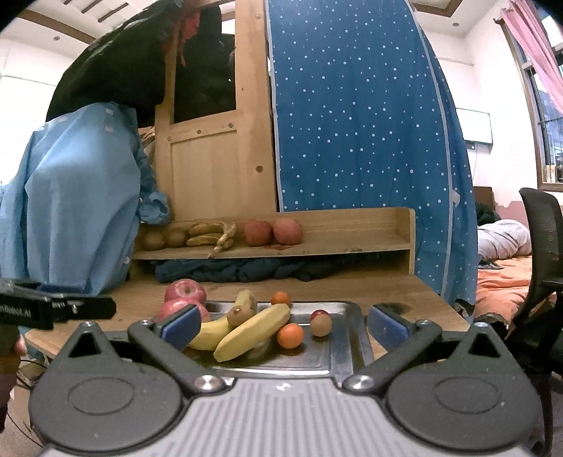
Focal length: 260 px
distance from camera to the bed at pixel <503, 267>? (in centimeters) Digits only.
125.6
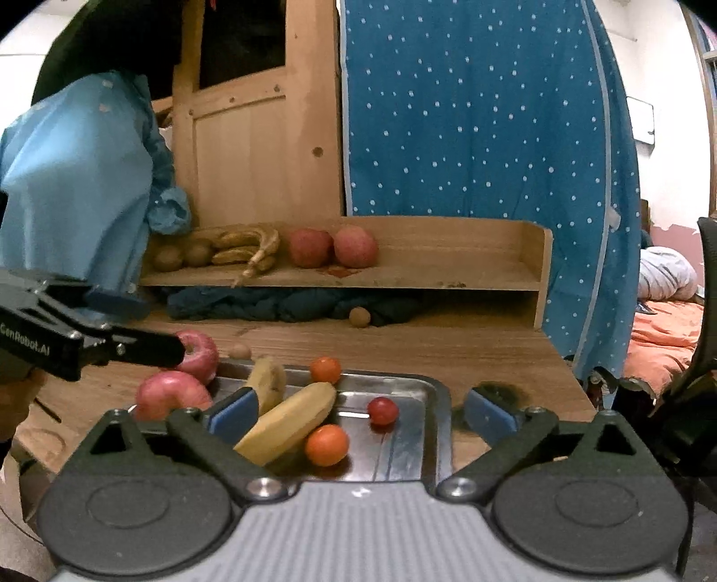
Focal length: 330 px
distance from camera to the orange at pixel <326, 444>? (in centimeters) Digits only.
22.1
